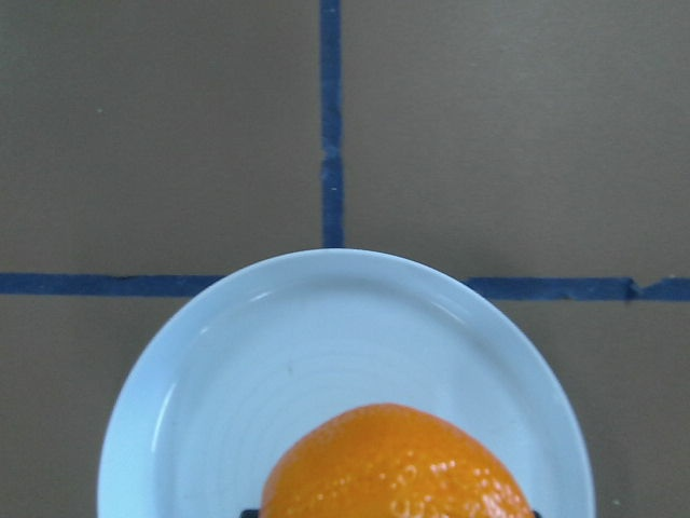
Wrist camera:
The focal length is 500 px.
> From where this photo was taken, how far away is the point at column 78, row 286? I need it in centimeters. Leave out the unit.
23.0
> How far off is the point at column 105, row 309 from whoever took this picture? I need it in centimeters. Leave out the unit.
22.8
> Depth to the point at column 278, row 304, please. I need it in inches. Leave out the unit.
8.4
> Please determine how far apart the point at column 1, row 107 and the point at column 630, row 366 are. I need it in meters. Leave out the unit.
0.314
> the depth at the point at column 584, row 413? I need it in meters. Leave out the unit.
0.207
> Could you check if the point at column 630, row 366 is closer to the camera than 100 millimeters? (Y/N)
N.
